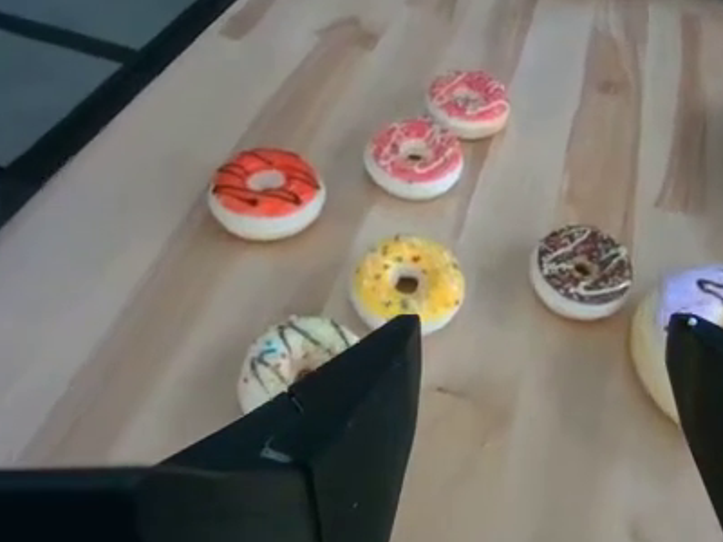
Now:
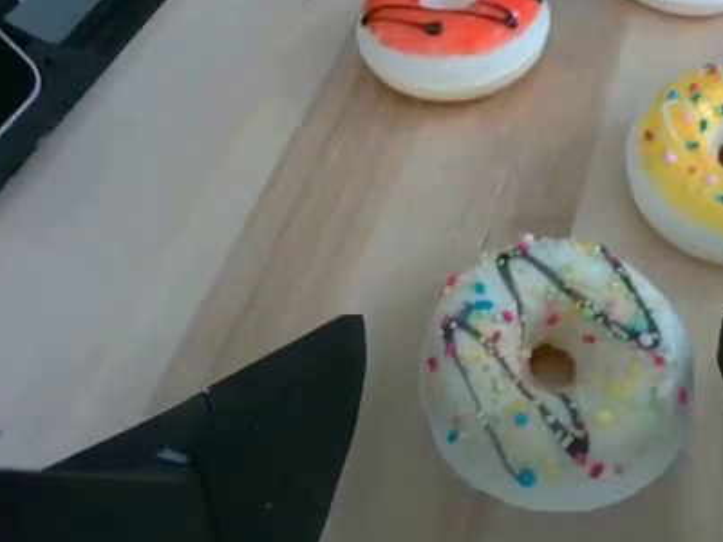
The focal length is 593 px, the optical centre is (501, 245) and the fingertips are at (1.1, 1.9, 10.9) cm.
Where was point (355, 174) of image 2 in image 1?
[199, 277]
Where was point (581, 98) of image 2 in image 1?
[338, 242]
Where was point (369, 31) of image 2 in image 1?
[215, 197]
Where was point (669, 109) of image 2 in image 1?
[370, 258]
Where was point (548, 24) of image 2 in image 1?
[323, 200]
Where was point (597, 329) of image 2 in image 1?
[326, 358]
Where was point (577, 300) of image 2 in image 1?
[317, 345]
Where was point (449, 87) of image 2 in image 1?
[259, 233]
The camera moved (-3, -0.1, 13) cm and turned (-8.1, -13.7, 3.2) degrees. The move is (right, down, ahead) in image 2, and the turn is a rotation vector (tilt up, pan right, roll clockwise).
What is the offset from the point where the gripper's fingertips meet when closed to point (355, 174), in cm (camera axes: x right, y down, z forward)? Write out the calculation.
Same point in image 1: (199, 277)
Lens distortion: small
Corrected for the turn = (199, 277) rotated by (8.1, 13.7, -3.2) degrees = (361, 205)
Shift in y = 205 - 174 = 31 px
Pixels from centre = 205 - 245 = -40 px
Depth = (focal length * move down - pixels from centre * move ahead) / shift = (593 * (-0.1) - (-40) * 13) / 31 = (-59.3 - (-520)) / 31 = 460.7 / 31 = 14.9 cm
Right of the camera = (x - centre x) * depth / focal length = (355 - 501) * 14.9 / 593 = -3.7 cm
Down from the camera = (y - centre y) * depth / focal length = (174 - 245) * 14.9 / 593 = -1.8 cm
Offset = (right, down, depth) - fingertips = (-3.7, -1.8, 14.9) - (1.1, 1.9, 10.9) = (-4.8, -3.7, 4.0) cm
Would the fingertips close on that exact spot? no
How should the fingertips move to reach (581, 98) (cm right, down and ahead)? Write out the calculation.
Same point in image 1: (338, 242)
Lens distortion: small
Corrected for the turn = (338, 242) rotated by (8.1, 13.7, -3.2) degrees = (481, 164)
Shift in x = 481 - 581 = -100 px
Pixels from centre = 481 - 501 = -20 px
Depth = (focal length * move right - pixels from centre * move ahead) / shift = (593 * (-3) - (-20) * 13) / (-100) = (-1779 - (-260)) / (-100) = -1519 / (-100) = 15.2 cm
Right of the camera = (x - centre x) * depth / focal length = (581 - 501) * 15.2 / 593 = 2.1 cm
Down from the camera = (y - centre y) * depth / focal length = (98 - 245) * 15.2 / 593 = -3.8 cm
Offset = (right, down, depth) - fingertips = (2.1, -3.8, 15.2) - (1.1, 1.9, 10.9) = (1.0, -5.7, 4.3) cm
Would the fingertips close on that exact spot? no
